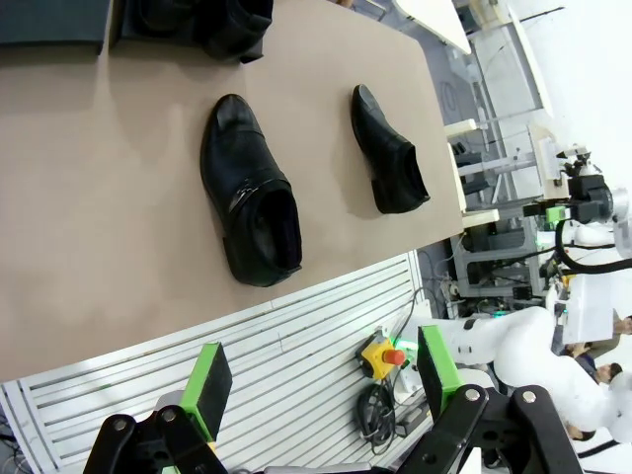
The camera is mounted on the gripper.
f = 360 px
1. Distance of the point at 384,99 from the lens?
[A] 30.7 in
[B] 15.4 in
A
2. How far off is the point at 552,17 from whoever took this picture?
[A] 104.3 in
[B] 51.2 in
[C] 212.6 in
A
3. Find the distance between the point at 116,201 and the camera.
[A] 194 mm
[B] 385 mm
B
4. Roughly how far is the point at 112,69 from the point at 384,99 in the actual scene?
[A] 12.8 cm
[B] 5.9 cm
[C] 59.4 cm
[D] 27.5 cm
C
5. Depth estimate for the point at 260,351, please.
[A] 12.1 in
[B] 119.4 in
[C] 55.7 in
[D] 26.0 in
D
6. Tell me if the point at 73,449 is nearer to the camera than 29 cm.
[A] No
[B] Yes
A
